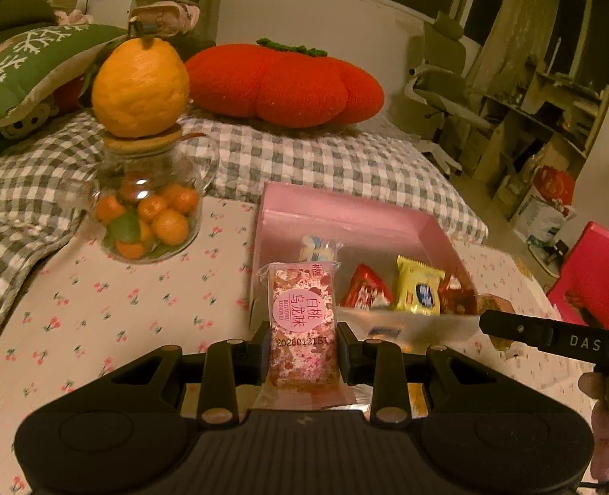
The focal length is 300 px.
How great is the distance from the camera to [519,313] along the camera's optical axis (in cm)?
37.2

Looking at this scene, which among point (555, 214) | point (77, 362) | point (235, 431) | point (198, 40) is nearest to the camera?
point (235, 431)

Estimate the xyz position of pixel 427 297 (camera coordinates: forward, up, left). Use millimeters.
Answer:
(305, -55, -136)

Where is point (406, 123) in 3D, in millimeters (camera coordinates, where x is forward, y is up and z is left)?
(2121, 995, -807)

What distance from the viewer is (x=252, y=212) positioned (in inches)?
15.31

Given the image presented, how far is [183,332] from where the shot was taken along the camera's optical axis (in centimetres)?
23.6

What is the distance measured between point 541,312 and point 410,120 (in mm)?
2092

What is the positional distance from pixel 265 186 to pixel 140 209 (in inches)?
6.24

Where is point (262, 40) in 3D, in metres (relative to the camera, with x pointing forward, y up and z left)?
(0.438, 0.376, 0.074)

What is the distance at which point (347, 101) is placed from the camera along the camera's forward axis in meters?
0.41

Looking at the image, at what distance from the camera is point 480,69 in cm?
170.5

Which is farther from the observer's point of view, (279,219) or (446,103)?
(446,103)

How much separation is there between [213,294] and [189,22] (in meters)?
0.77

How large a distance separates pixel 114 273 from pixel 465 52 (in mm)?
2506

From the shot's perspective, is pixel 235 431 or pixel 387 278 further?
pixel 387 278

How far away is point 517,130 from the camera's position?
175.3cm

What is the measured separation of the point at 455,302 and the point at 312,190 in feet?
0.74

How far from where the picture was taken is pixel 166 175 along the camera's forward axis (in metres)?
0.28

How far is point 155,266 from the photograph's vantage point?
0.930ft

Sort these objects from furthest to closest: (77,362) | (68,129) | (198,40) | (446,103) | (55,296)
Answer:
1. (446,103)
2. (198,40)
3. (68,129)
4. (55,296)
5. (77,362)

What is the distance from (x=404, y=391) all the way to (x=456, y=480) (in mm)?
33

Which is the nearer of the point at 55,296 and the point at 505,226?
the point at 55,296

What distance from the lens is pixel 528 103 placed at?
1.70m
